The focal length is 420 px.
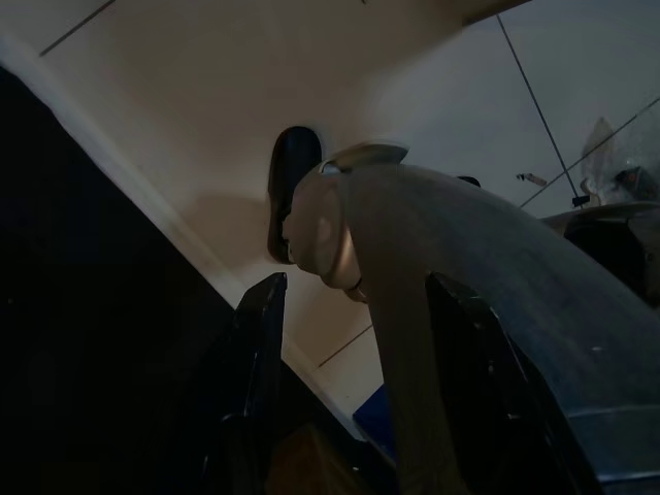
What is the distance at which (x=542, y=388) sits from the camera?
0.239 feet

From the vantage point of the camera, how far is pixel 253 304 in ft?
0.305

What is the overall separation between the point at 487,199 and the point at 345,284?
0.426ft

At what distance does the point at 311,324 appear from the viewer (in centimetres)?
70.2

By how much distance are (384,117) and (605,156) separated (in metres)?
0.431

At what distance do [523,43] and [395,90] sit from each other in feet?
0.732

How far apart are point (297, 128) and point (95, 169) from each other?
0.280 m

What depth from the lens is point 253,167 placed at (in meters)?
0.609

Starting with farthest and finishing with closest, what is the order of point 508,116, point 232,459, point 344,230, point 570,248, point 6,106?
1. point 508,116
2. point 6,106
3. point 344,230
4. point 570,248
5. point 232,459

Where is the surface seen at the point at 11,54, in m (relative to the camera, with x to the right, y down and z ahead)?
(-0.388, -0.228, 0.502)

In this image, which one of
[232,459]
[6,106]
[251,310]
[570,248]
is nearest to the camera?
[232,459]

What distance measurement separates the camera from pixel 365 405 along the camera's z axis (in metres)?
0.776

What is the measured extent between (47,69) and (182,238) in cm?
26.5

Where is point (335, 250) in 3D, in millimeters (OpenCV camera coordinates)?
(1, 4, 268)

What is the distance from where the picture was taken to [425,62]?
622mm

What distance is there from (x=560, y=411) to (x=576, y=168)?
2.622 ft

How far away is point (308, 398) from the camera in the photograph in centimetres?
73.7

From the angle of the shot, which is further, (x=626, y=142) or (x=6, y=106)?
(x=626, y=142)

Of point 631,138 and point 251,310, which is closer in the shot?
point 251,310

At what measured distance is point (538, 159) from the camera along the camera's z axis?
0.720 metres

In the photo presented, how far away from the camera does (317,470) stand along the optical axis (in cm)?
65.2

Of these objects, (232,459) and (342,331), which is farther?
(342,331)

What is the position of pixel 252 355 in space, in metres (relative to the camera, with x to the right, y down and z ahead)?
(-0.015, 0.021, 0.078)
